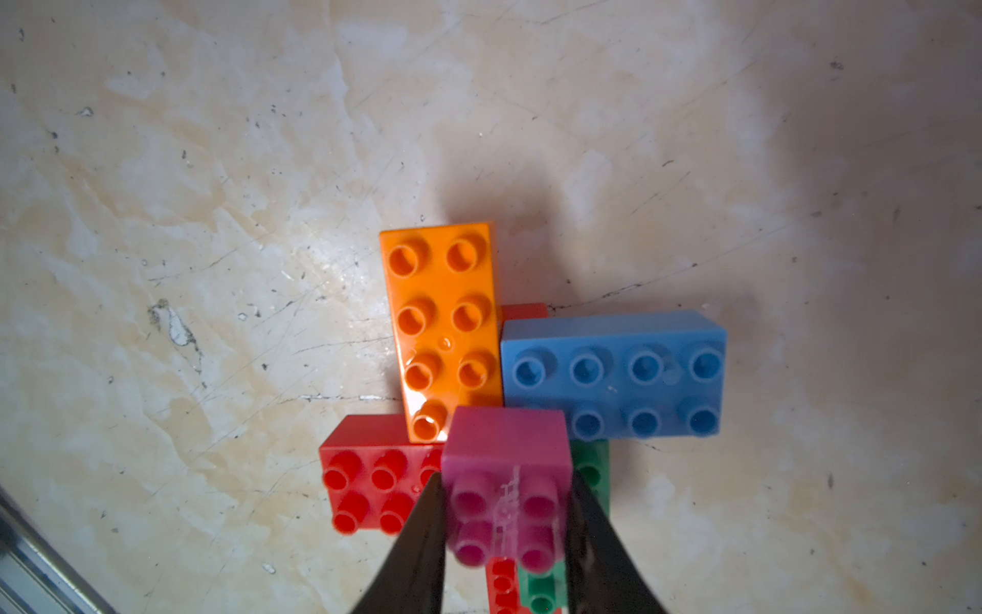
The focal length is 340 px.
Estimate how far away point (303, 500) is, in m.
0.172
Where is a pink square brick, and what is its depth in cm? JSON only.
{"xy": [505, 457], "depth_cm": 8.2}
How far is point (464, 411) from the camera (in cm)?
9.8
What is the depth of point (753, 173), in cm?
12.0
